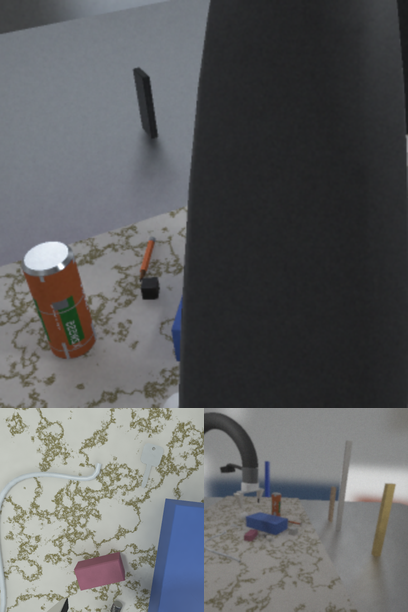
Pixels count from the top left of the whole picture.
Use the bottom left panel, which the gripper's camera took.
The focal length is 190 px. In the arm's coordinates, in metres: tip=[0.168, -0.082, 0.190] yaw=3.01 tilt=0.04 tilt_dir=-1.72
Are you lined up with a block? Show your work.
Block: at (99, 571)
Going straight down, the gripper lands at: (132, 543)
Gap right in the picture: about -0.043 m
Gap up in the picture: about -0.028 m
Picture right, in the arm's axes = (cos(yaw), sin(yaw)) = (cos(3.01), sin(3.01)) = (-0.991, 0.131)
Picture up, in the arm's axes = (-sin(yaw), cos(yaw)) = (-0.131, -0.991)
Move = gap right * picture right + gap up * picture up = -0.043 * (-0.991, 0.131) + (-0.028) * (-0.131, -0.991) = (0.046, 0.022) m
New position = tip + move = (0.168, -0.082) + (0.046, 0.022) = (0.214, -0.060) m
Distance to move = sqrt(0.046^2 + 0.022^2) = 0.051 m
Lined up (within 0.02 m)? 0.051 >= 0.02, so no
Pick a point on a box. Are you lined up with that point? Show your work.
Box: at (201, 556)
Going straight down, the gripper lands at: (132, 543)
Gap right in the picture: about 0.074 m
Gap up in the picture: about 0.004 m
Picture right, in the arm's axes = (cos(yaw), sin(yaw)) = (cos(3.01), sin(3.01)) = (-0.991, 0.131)
Picture up, in the arm's axes = (-sin(yaw), cos(yaw)) = (-0.131, -0.991)
Move = gap right * picture right + gap up * picture up = 0.074 * (-0.991, 0.131) + 0.004 * (-0.131, -0.991) = (-0.074, 0.006) m
New position = tip + move = (0.168, -0.082) + (-0.074, 0.006) = (0.094, -0.076) m
Distance to move = sqrt((-0.074)^2 + 0.006^2) = 0.074 m
Lined up (within 0.02 m)? 0.074 >= 0.02, so no
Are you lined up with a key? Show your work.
Key: at (150, 459)
Going straight down, the gripper lands at: (132, 543)
Gap right in the picture: about 0.023 m
Gap up in the picture: about 0.112 m
Picture right, in the arm's axes = (cos(yaw), sin(yaw)) = (cos(3.01), sin(3.01)) = (-0.991, 0.131)
Picture up, in the arm's axes = (-sin(yaw), cos(yaw)) = (-0.131, -0.991)
Move = gap right * picture right + gap up * picture up = 0.023 * (-0.991, 0.131) + 0.112 * (-0.131, -0.991) = (-0.037, -0.108) m
New position = tip + move = (0.168, -0.082) + (-0.037, -0.108) = (0.131, -0.190) m
Distance to move = sqrt((-0.037)^2 + (-0.108)^2) = 0.114 m
Lined up (within 0.02 m)? 0.114 >= 0.02, so no
